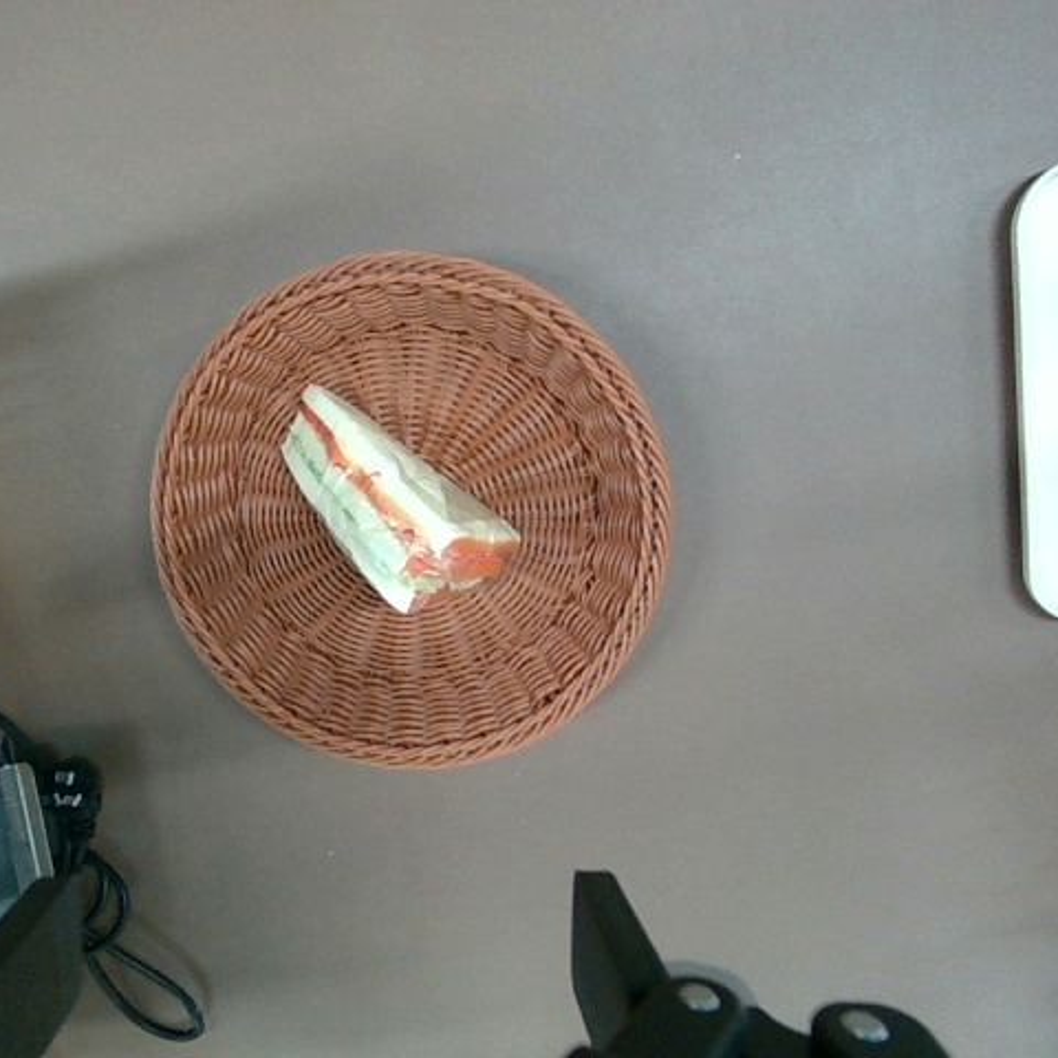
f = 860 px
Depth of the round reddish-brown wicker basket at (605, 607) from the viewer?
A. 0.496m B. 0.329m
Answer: A
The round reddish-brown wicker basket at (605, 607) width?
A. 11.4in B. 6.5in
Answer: A
